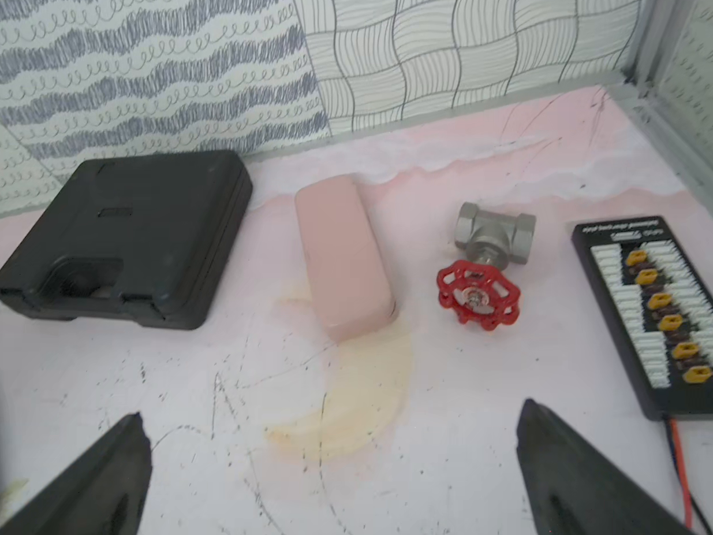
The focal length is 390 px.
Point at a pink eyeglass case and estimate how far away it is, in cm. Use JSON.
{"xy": [343, 262], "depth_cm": 35.9}
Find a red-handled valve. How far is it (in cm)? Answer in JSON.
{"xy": [478, 294], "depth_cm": 29.2}
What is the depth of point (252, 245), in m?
0.438
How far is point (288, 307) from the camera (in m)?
0.380
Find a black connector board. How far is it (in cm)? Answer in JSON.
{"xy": [669, 314], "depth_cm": 27.9}
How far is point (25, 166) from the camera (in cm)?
55.7
